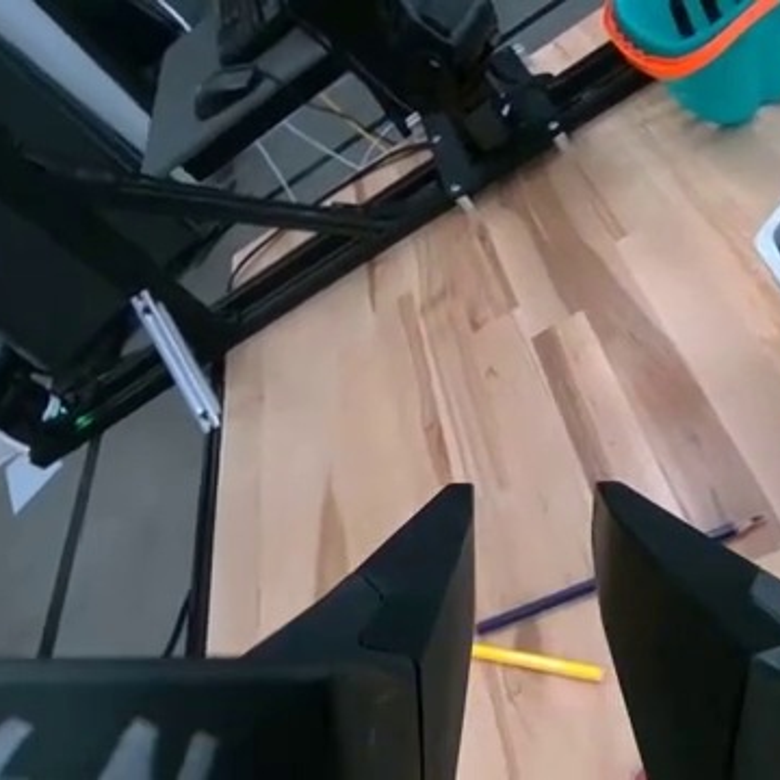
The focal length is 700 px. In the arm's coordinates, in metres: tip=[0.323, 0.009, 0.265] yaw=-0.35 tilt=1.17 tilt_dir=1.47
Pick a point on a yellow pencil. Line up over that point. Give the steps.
Yellow pencil: at (492, 653)
Where the gripper would land: right of the image
Gap right in the image: about -0.151 m
Gap up in the image: about 0.099 m
Image right, in the arm's axes = (cos(yaw), sin(yaw)) = (cos(-0.35), sin(-0.35)) = (0.939, -0.343)
Image up, in the arm's axes = (-sin(yaw), cos(yaw)) = (0.343, 0.939)
Move = gap right * image right + gap up * image up = -0.151 * (0.939, -0.343) + 0.099 * (0.343, 0.939) = (-0.108, 0.145) m
New position = tip + move = (0.323, 0.009) + (-0.108, 0.145) = (0.215, 0.154) m
Distance to move = sqrt((-0.108)^2 + 0.145^2) = 0.181 m
Lined up already (within 0.02 m)? 0.181 >= 0.02, so no
